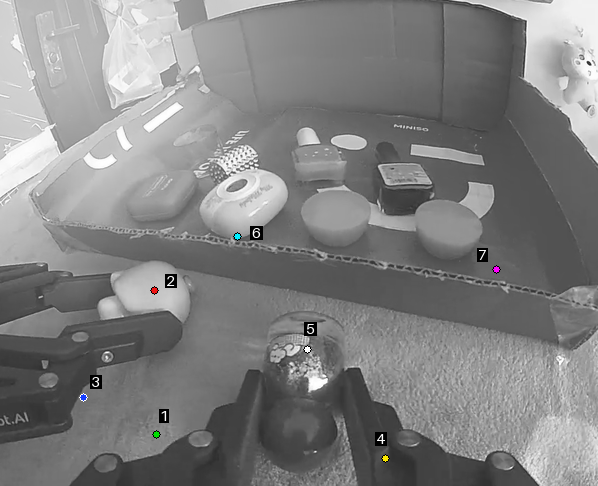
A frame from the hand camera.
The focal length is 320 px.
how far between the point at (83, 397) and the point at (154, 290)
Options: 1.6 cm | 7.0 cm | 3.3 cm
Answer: 7.0 cm
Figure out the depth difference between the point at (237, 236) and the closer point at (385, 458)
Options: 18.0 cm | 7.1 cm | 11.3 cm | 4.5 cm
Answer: 11.3 cm
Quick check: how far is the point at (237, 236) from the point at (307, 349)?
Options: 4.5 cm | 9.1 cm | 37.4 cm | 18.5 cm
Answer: 9.1 cm
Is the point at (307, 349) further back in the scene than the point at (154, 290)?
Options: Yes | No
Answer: No
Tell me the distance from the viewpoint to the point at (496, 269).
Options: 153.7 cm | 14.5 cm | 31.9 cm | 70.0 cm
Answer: 14.5 cm
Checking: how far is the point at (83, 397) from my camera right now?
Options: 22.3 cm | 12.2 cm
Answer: 12.2 cm
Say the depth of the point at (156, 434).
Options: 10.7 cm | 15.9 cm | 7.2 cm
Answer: 10.7 cm
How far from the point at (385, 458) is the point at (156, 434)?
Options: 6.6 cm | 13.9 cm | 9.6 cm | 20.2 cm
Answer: 9.6 cm
